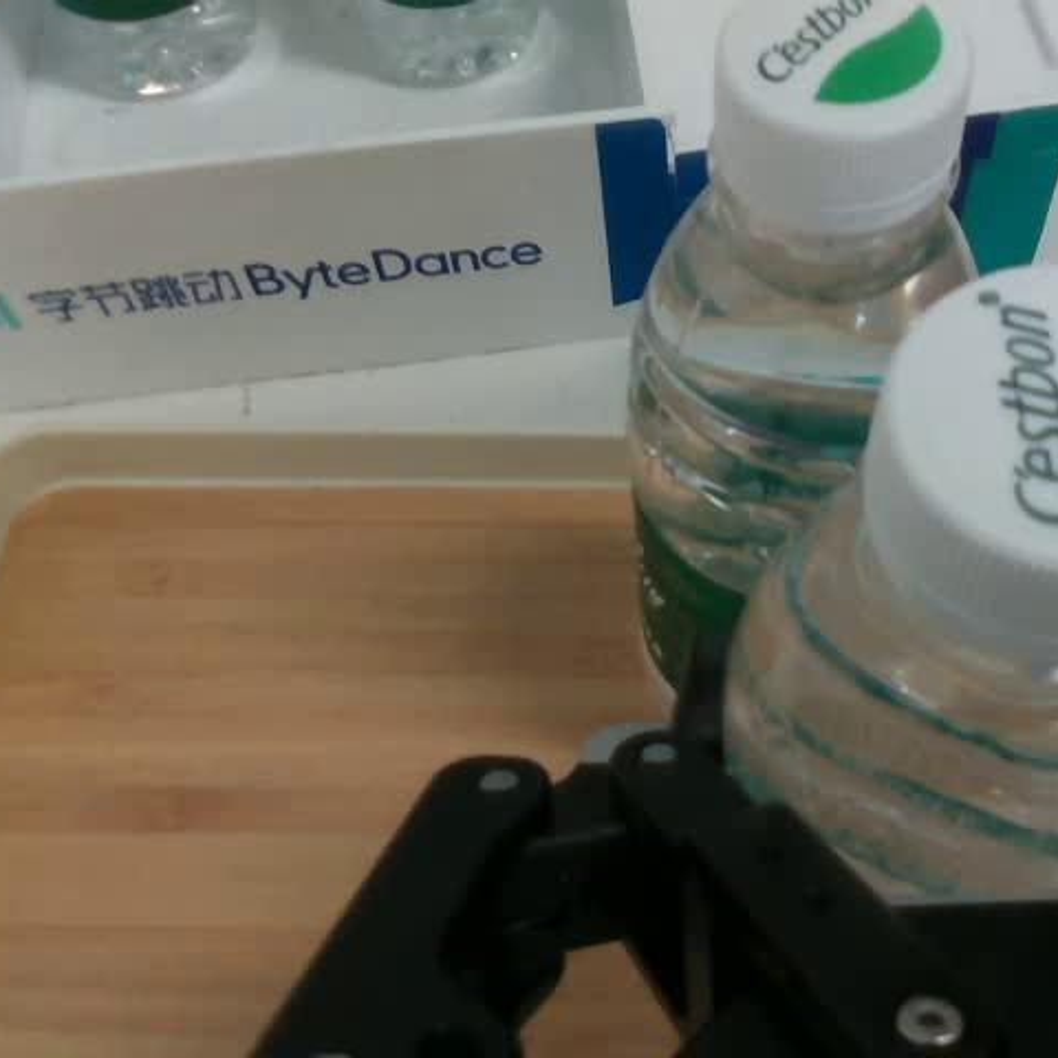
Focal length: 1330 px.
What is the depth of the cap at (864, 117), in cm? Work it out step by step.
True span ≈ 3.2 cm
Edge pixels: (715, 117), (964, 117)
Span in pixels = 964 − 715 = 249 px
Distance from the camera = focal length × true span / span in pixels = 1330 × 3.2 / 249 = 17.1 cm
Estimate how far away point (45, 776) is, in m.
0.311
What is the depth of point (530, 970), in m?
0.139
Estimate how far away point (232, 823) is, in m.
0.304
